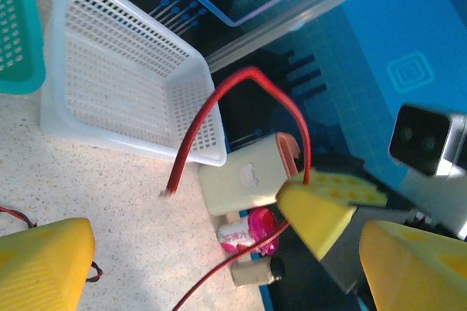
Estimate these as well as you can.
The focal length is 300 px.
Q1. How far does the teal basket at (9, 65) sit from the gripper fingertips? No need to be exact. Don't use digits.
A1. three hundred forty-two millimetres

